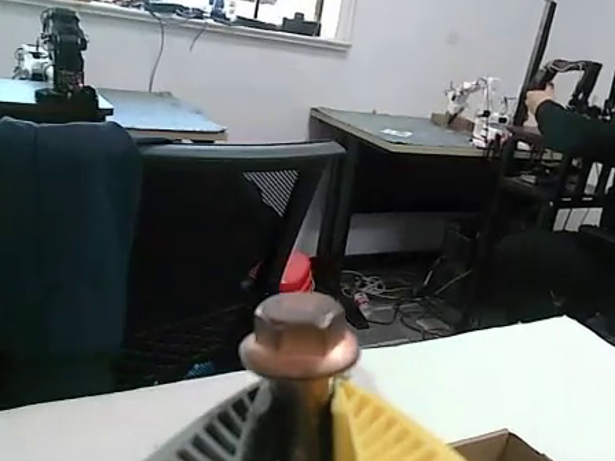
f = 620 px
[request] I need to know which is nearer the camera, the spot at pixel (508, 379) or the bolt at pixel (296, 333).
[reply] bolt at pixel (296, 333)
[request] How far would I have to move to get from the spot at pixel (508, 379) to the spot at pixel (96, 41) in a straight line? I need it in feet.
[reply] 6.6
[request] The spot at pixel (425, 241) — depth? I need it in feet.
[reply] 9.8
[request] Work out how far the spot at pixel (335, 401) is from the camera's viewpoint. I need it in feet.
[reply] 0.4
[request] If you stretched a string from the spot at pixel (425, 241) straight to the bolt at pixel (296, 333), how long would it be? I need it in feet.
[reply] 9.6
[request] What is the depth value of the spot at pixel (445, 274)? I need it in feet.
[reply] 9.0
